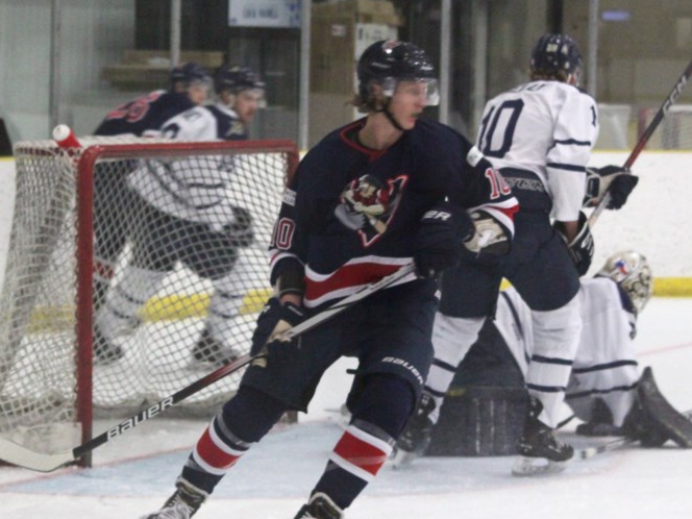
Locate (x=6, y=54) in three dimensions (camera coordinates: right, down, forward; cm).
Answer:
(-145, -88, 1331)

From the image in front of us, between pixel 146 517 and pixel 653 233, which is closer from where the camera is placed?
pixel 146 517

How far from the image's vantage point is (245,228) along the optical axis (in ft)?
32.8

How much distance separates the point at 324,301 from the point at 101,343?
3.24 meters

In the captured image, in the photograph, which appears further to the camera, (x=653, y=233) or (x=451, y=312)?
(x=653, y=233)

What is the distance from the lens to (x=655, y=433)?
877cm

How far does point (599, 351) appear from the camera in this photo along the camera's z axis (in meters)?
8.79

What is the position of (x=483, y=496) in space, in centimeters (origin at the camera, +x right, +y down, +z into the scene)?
(33, 58, 759)

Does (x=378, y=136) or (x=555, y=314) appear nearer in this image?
(x=378, y=136)

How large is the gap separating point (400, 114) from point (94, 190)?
9.99 feet

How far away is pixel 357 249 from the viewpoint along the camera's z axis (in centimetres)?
626

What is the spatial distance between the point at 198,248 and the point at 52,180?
1.86m

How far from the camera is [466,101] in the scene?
16.0 m

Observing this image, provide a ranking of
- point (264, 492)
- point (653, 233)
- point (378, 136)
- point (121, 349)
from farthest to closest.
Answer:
point (653, 233) > point (121, 349) > point (264, 492) > point (378, 136)

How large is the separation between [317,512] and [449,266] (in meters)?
0.55

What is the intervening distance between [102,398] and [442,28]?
667 centimetres

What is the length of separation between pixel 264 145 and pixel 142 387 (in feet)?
2.69

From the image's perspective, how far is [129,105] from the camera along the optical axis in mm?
10930

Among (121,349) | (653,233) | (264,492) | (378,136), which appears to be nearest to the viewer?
(378,136)

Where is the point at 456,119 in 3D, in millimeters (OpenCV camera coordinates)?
(571, -721, 15990)

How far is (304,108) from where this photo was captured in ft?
49.0

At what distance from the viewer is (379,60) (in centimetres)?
610

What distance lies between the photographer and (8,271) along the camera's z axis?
8.57 m
